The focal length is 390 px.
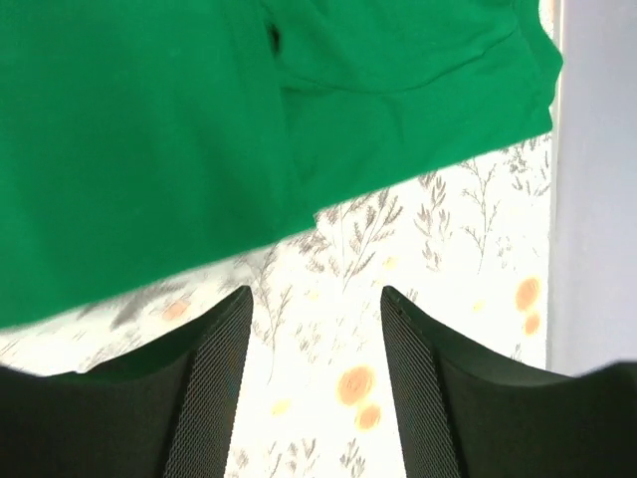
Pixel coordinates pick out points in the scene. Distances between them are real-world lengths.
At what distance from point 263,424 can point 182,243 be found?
15.9 centimetres

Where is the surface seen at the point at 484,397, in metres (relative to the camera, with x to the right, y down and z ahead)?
(0.024, 0.023, 0.057)

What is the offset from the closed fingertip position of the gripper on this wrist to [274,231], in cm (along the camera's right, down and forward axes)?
(-2.7, -2.7, 10.0)

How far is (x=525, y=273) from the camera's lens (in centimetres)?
38.1

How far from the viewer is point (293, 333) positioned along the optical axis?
0.29m

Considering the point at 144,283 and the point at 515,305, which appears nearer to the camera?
the point at 144,283

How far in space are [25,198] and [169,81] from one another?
0.10 metres

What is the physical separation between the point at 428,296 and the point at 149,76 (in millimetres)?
261

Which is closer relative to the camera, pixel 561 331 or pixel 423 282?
pixel 423 282

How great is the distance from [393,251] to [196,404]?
0.24m

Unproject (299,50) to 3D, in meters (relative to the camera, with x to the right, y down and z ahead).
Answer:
(-0.011, -0.112, 0.225)

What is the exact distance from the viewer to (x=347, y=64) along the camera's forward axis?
0.24 m

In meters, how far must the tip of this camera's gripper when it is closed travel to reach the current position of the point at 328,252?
0.14

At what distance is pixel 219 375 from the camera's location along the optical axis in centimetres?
10.4

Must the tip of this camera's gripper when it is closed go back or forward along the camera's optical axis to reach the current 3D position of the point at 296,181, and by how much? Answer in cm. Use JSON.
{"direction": "forward", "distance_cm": 10.2}

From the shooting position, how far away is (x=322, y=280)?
28.7 cm

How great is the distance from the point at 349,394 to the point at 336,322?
72mm

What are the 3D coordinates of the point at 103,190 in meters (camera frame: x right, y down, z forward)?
(-0.116, -0.028, 0.209)

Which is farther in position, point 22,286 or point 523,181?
point 523,181

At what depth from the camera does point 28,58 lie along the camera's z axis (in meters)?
0.18

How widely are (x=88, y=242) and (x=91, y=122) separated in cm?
6.3

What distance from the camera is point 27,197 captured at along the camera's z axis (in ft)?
0.64

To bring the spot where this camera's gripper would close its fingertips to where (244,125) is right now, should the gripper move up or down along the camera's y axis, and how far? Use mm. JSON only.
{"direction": "up", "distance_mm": 88}

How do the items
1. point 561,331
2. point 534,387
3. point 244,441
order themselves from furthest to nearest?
point 561,331, point 244,441, point 534,387

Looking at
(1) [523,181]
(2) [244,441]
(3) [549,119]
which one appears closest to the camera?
(2) [244,441]

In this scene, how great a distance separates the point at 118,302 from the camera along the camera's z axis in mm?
232

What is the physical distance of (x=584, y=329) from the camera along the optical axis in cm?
40.9
